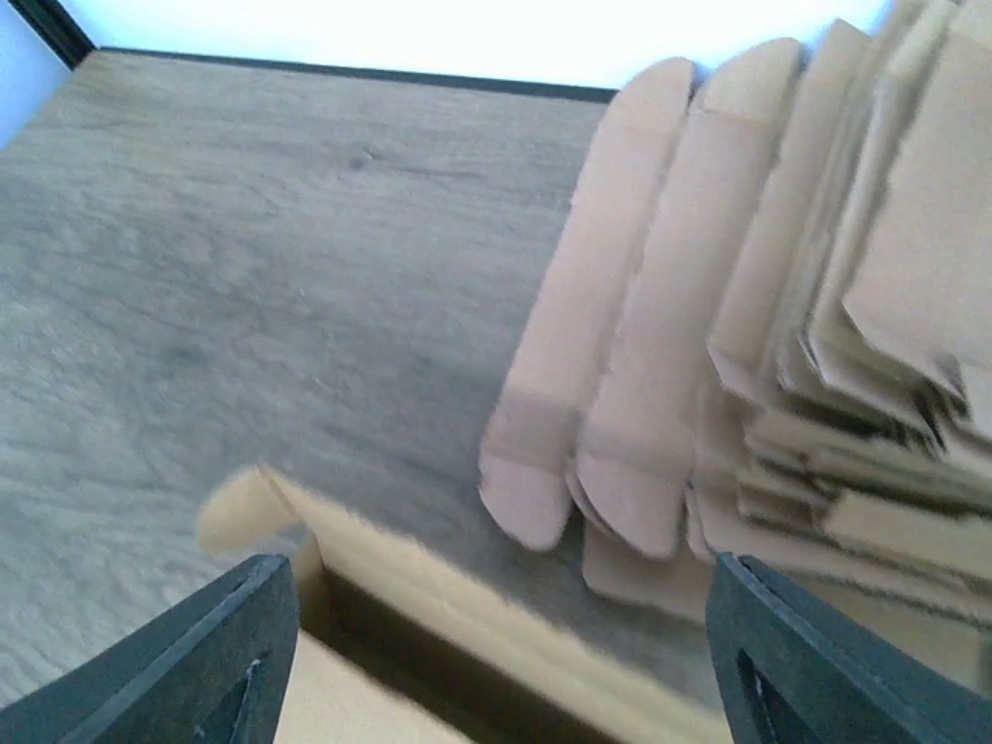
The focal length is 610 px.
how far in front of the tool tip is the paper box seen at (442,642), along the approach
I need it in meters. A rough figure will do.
0.12

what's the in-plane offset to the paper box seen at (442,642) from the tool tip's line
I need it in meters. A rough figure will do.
0.03 left, 0.15 down

